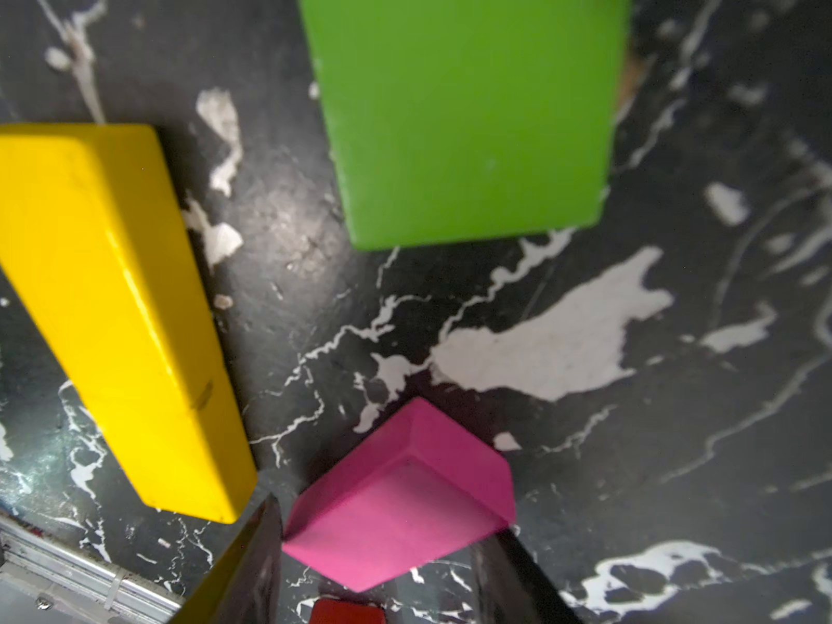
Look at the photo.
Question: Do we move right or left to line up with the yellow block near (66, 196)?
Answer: Left

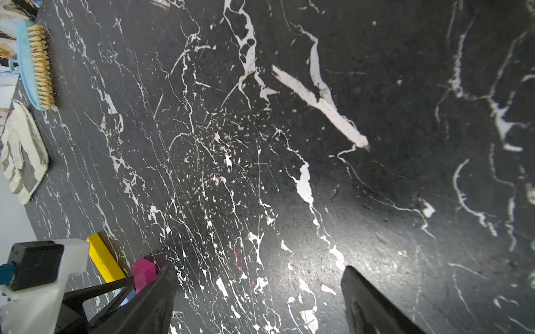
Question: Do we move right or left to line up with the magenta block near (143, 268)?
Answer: Left

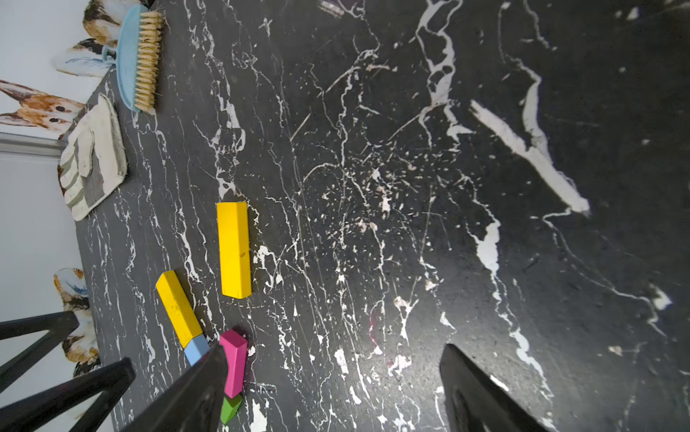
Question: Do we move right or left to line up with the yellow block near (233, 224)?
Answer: Left

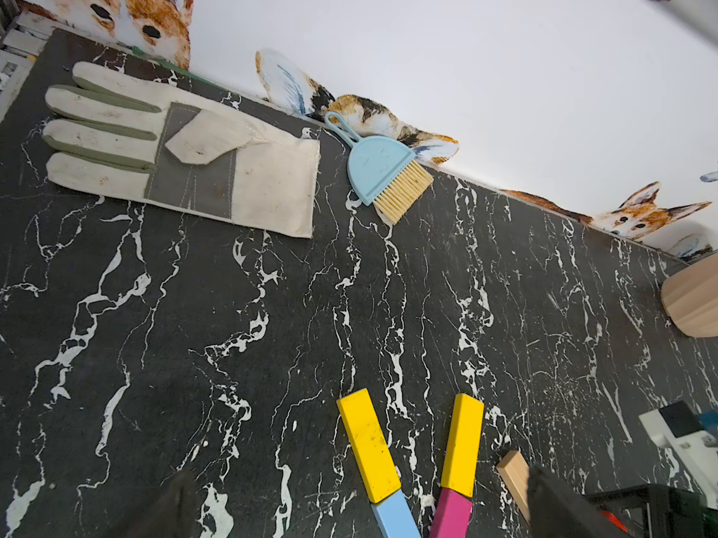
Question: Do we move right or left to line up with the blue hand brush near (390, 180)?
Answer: Right

